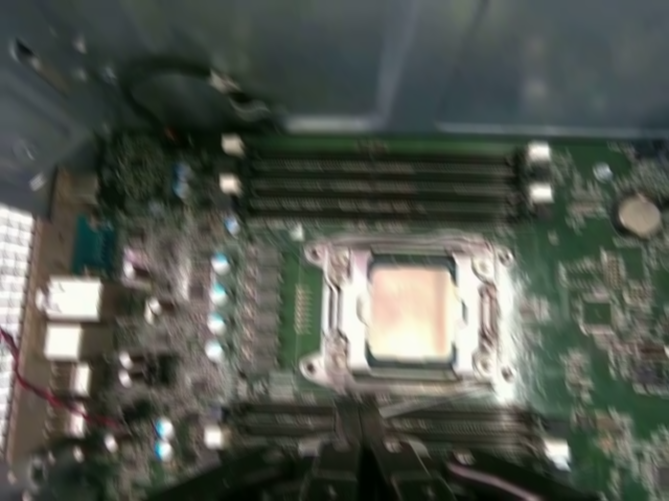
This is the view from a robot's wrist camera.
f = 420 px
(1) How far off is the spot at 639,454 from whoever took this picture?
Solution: 19.1 cm
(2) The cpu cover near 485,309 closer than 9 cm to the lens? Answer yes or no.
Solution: no
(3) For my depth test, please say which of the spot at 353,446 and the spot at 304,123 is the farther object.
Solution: the spot at 304,123
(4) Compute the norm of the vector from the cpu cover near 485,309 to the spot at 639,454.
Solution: 9.7 cm
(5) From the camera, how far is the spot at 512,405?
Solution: 19.4 cm
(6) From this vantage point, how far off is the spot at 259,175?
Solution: 20.7 cm
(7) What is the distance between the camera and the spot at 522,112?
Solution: 19.1 cm
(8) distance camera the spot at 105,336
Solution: 19.2 cm
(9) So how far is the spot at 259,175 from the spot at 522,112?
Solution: 12.8 cm
